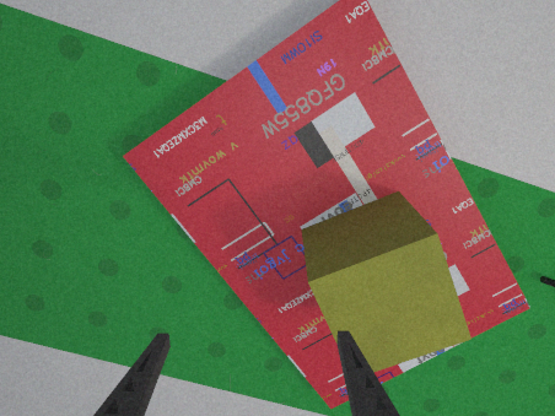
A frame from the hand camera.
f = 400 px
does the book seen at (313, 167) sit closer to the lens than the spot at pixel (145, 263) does yes
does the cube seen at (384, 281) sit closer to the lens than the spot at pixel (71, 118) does yes
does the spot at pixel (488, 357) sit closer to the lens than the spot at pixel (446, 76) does no
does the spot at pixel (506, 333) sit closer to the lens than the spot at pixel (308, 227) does no
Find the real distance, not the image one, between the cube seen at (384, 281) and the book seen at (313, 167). 80 mm
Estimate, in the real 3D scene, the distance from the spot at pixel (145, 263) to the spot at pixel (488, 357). 265 mm
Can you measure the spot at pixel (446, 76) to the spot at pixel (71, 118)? 225 mm
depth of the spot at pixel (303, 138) 228 mm
